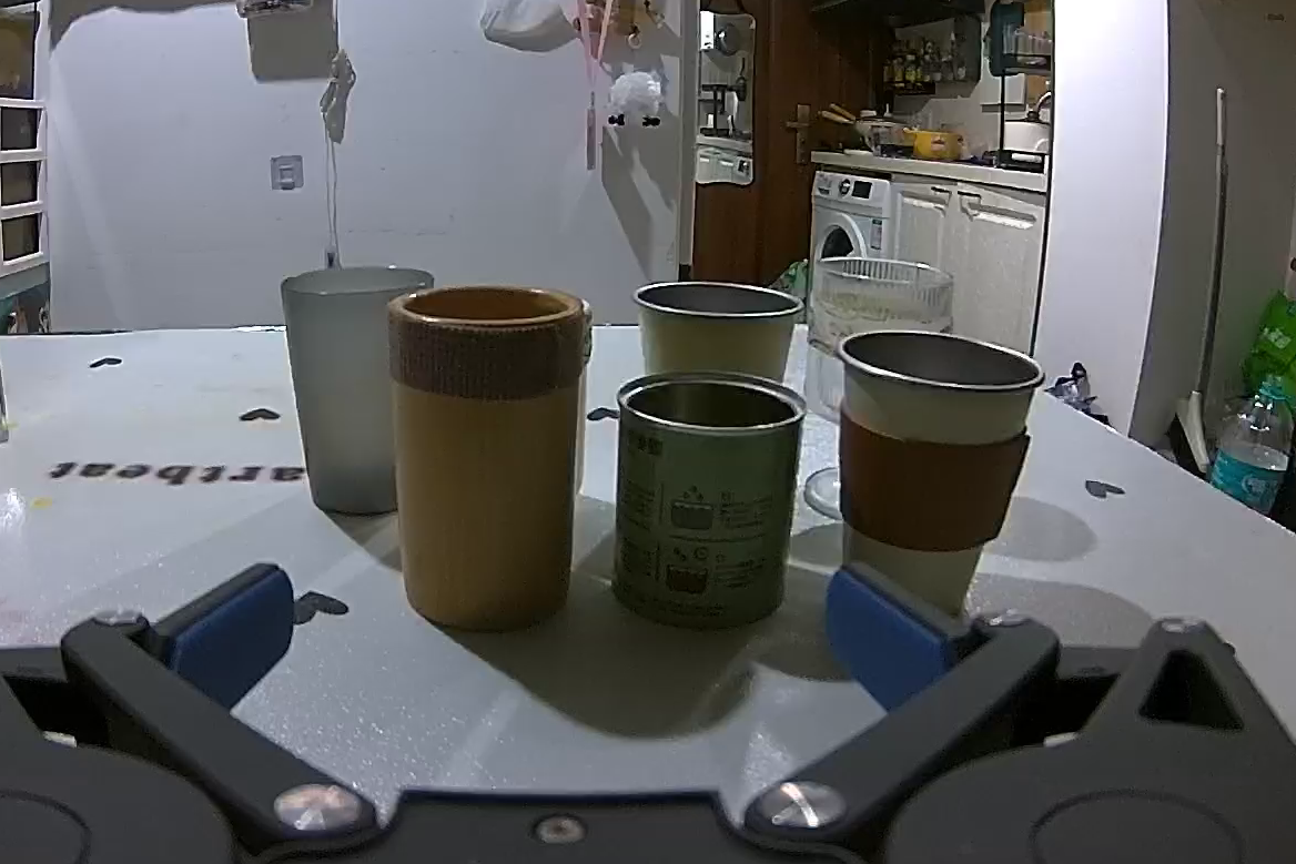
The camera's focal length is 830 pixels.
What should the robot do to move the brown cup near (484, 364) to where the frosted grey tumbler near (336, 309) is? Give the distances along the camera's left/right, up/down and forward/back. left: 7.7 cm / up: 2.5 cm / forward: 9.2 cm
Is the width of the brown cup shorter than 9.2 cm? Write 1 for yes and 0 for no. 1
